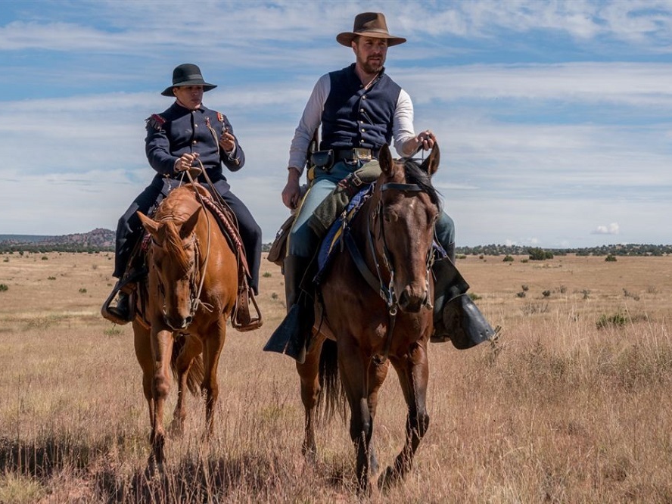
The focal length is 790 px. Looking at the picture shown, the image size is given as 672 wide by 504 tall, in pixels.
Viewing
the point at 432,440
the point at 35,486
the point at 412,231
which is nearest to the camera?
the point at 412,231

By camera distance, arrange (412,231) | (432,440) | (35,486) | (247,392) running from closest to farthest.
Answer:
(412,231)
(35,486)
(432,440)
(247,392)

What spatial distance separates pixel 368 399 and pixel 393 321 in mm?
758

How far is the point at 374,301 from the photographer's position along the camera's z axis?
219 inches

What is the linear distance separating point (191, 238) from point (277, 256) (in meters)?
0.92

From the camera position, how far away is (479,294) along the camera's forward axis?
41123 millimetres

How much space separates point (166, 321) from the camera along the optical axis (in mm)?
6963

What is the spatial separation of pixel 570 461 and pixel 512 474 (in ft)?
2.17

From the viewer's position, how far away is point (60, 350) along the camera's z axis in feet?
53.7

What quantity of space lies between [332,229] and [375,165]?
645mm

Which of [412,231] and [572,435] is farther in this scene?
[572,435]

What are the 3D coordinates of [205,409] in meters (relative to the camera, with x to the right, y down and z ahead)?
(-1.34, 1.62, 8.05)

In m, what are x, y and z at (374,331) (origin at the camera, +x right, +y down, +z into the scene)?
(0.27, 0.56, 5.52)

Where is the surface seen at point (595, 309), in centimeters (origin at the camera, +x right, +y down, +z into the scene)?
(866, 190, 2624)

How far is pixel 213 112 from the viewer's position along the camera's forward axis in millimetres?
8924

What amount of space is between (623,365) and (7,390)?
27.3ft

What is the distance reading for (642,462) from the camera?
6.17m

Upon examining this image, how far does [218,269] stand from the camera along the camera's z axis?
25.5 feet

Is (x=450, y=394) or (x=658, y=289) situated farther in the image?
(x=658, y=289)

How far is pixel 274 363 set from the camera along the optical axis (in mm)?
13637

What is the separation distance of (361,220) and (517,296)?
111ft

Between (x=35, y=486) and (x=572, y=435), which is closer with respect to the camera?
(x=35, y=486)

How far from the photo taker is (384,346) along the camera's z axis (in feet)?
18.3
